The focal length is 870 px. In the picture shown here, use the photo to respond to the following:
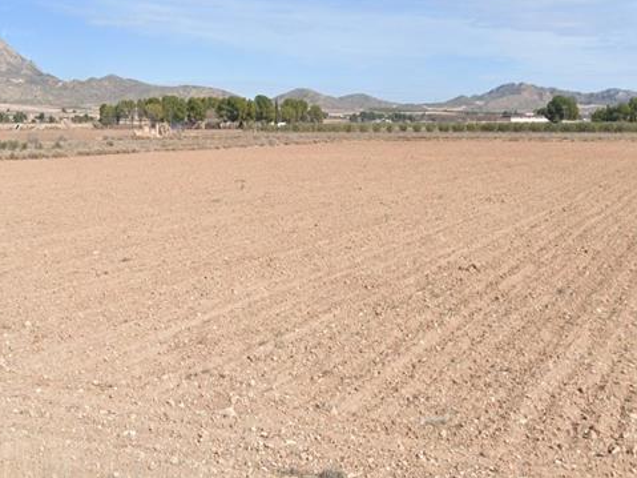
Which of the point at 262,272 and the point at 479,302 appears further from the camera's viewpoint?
the point at 262,272

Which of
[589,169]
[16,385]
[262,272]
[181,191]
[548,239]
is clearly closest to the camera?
[16,385]

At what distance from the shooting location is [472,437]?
737 centimetres

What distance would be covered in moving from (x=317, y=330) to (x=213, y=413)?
3.38 meters

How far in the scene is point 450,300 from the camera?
1300 centimetres

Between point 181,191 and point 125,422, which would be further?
point 181,191

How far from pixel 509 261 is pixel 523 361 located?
23.3 ft

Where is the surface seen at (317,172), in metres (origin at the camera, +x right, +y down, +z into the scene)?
(-0.11, -3.54, 46.07)

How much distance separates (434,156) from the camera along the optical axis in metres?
69.0

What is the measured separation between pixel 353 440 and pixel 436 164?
1946 inches

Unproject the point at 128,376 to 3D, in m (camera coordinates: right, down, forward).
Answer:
(-1.97, 1.42, 8.97)

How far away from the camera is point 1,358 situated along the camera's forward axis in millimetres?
9477

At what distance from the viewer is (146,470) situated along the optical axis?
637cm

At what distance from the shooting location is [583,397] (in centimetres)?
850

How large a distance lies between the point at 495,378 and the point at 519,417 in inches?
47.5

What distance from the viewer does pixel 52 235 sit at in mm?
19936

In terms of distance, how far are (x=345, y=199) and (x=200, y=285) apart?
16.5m

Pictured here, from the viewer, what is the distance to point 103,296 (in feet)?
42.7

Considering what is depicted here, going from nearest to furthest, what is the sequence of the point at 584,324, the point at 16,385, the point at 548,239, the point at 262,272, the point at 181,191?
the point at 16,385, the point at 584,324, the point at 262,272, the point at 548,239, the point at 181,191

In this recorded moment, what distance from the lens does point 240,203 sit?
94.4 feet

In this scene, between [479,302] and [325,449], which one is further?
[479,302]

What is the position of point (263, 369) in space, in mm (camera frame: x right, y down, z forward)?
(-589, 1379, 9301)

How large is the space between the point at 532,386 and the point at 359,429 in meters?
2.15
